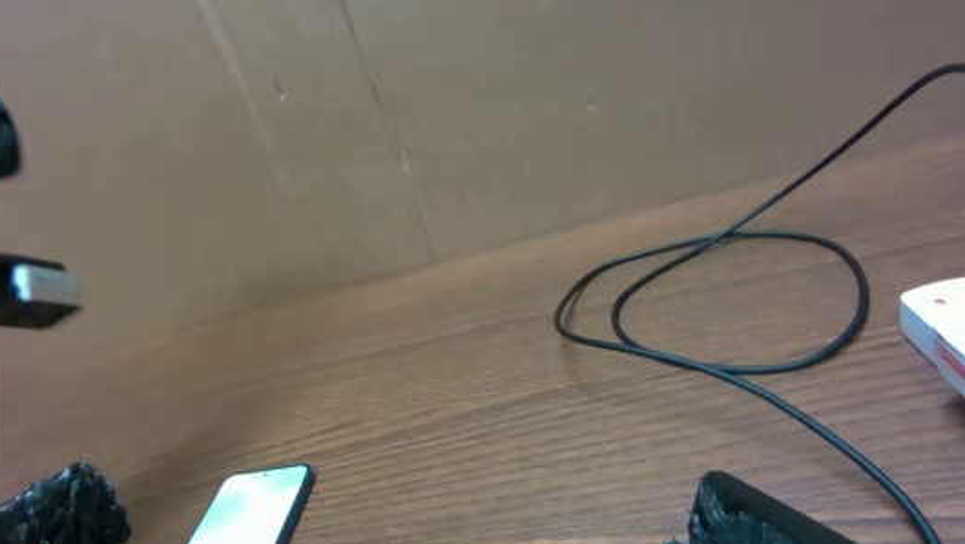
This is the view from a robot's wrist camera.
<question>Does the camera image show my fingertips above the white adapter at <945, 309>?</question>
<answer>no</answer>
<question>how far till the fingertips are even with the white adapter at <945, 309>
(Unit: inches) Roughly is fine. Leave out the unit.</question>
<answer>8</answer>
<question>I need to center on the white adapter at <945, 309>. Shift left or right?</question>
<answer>right</answer>
